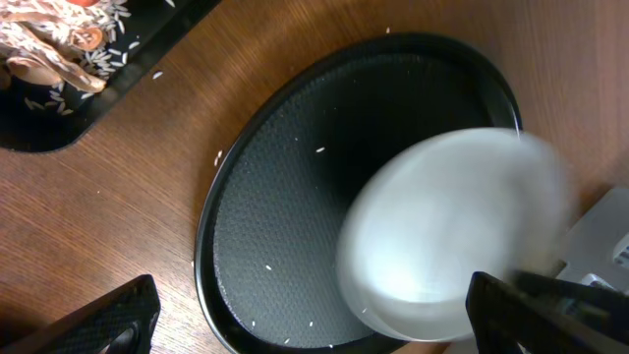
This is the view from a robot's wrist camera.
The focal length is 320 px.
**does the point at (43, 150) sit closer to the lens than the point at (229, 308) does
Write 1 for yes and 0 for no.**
1

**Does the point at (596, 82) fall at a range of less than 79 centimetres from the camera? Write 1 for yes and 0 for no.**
1

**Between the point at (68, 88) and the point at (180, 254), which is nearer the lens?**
the point at (68, 88)

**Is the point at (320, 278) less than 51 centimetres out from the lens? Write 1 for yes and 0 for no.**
1

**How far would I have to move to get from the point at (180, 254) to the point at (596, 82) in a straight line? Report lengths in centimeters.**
51 centimetres

